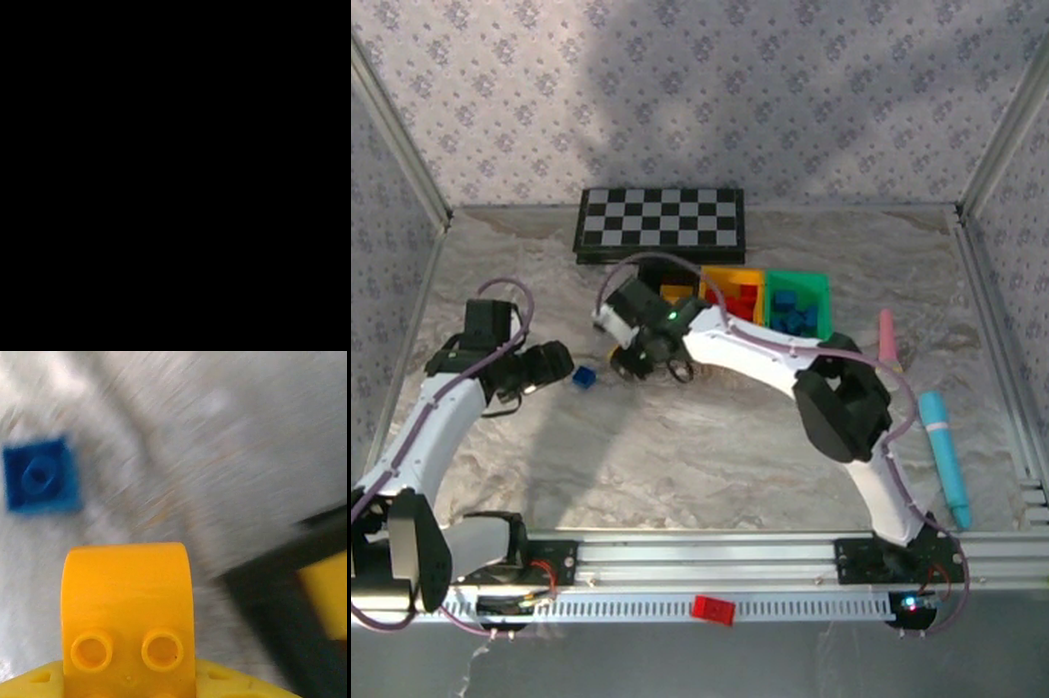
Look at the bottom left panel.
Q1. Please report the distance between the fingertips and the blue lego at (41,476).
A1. 9.9 centimetres.

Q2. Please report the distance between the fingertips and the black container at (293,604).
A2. 6.5 centimetres.

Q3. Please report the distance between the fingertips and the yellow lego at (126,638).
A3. 2.4 centimetres.

